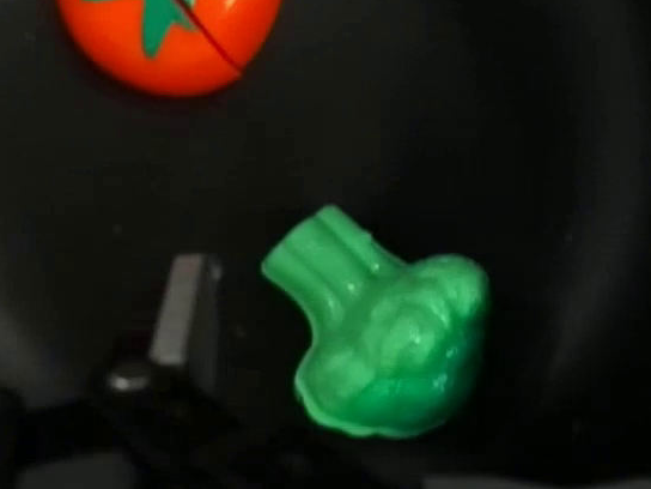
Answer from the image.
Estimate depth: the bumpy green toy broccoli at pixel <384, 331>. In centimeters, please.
approx. 21.6cm
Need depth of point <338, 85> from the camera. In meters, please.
approx. 0.250m
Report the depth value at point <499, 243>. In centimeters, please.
approx. 25.0cm
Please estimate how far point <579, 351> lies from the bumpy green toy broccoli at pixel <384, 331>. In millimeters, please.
approx. 57mm
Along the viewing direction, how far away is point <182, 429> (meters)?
approx. 0.106m
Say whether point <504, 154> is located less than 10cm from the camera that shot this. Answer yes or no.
no
